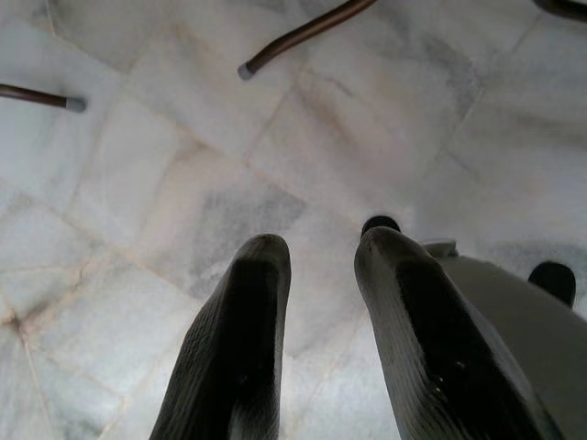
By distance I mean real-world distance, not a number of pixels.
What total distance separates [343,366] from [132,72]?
666 millimetres

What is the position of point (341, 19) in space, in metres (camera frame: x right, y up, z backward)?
(0.062, 0.287, -0.526)

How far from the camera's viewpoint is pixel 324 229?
65.9 cm

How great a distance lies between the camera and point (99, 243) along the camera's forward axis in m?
0.709

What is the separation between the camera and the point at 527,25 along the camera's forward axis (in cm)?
63.4

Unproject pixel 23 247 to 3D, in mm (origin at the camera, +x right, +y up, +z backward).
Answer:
(-540, -50, -726)

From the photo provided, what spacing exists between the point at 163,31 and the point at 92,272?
478 millimetres

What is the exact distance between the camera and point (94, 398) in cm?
70.7

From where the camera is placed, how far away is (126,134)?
0.703m

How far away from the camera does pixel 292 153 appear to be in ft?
2.193

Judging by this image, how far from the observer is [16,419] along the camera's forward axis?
0.723 metres

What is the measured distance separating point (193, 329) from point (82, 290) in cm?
76.5

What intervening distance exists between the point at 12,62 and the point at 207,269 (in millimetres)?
571

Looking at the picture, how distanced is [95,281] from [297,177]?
43.5 centimetres

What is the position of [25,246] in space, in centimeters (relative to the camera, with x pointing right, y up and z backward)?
(-53.6, -4.8, -72.5)

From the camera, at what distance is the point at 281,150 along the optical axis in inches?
26.39

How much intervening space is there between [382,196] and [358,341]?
25.6 cm

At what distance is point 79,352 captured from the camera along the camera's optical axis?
71.1cm

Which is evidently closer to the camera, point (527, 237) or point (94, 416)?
point (527, 237)
